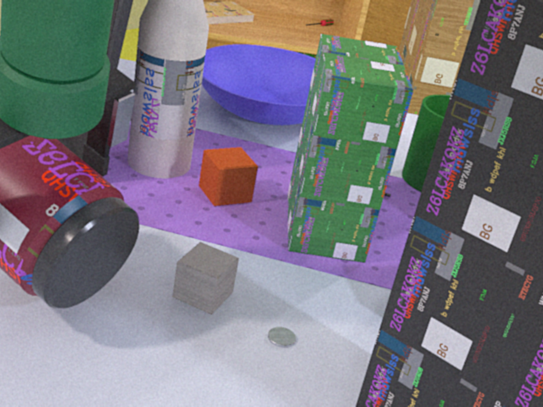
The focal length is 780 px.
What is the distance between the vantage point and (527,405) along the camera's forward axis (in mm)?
423

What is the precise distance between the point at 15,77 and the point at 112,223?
114 millimetres

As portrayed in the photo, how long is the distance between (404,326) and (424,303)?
2.3 cm

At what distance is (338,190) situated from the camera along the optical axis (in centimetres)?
61.9

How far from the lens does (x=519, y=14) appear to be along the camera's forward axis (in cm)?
36.3

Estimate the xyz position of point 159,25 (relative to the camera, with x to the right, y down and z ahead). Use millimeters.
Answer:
(-94, -149, 649)

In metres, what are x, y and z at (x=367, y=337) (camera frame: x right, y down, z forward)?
(0.070, 0.098, 0.570)

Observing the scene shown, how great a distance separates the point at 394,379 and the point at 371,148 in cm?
19.3

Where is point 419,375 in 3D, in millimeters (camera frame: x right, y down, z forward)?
(87, 101, 464)

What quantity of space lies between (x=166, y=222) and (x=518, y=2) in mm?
372

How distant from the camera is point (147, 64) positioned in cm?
66.8

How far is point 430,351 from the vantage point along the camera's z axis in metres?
0.453

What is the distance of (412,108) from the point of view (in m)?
2.010

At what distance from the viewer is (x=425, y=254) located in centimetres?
43.6

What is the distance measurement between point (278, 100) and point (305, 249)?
31.4 centimetres

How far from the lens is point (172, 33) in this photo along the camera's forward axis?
2.130ft

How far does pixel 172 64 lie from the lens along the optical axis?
66.3 cm
